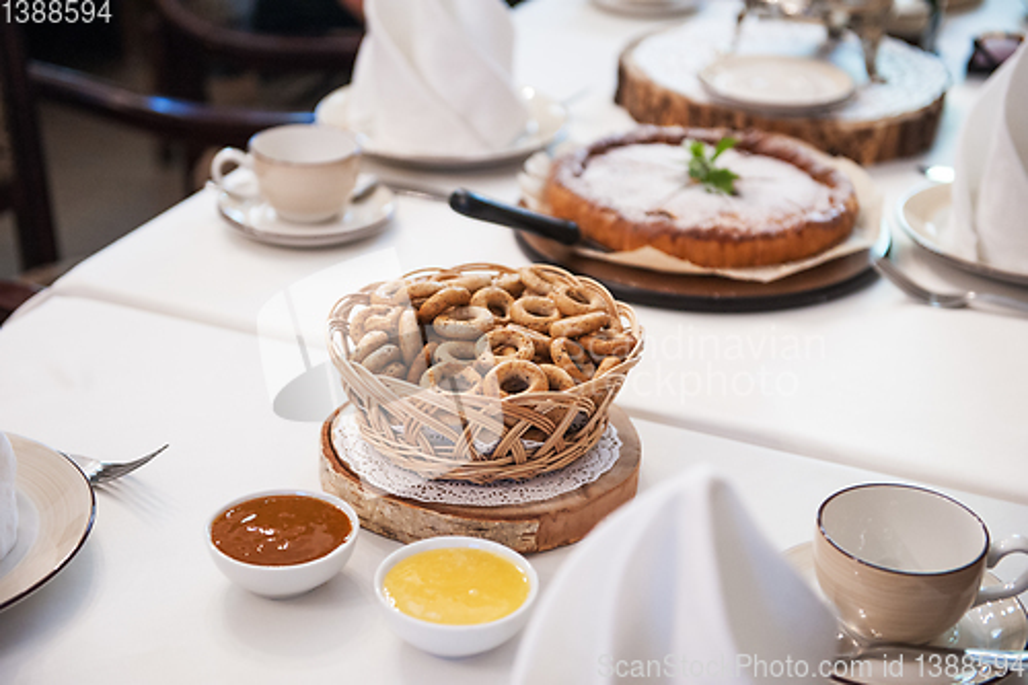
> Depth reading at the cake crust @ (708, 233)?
approximately 124.5 centimeters
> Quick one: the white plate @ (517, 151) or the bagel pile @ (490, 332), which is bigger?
the white plate
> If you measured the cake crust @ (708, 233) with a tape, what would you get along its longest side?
approximately 26.7 centimeters
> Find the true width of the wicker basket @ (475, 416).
approximately 16.1 centimeters
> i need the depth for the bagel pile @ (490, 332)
approximately 97.0 centimeters
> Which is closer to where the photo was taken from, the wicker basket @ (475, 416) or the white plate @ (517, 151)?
the wicker basket
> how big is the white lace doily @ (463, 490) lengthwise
approximately 17.3 centimeters
